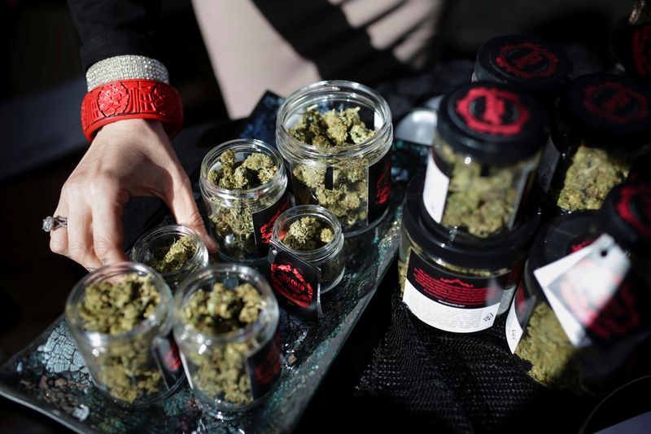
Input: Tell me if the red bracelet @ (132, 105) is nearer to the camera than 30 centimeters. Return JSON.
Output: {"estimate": false}
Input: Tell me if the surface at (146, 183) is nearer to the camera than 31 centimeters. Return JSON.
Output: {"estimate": false}
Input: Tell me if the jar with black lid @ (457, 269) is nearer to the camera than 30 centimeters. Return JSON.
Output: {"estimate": false}
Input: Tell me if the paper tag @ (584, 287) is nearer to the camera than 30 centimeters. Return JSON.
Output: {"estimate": false}
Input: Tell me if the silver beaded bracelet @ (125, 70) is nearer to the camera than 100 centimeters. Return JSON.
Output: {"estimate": true}
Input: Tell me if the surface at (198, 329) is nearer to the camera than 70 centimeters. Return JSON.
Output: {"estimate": true}
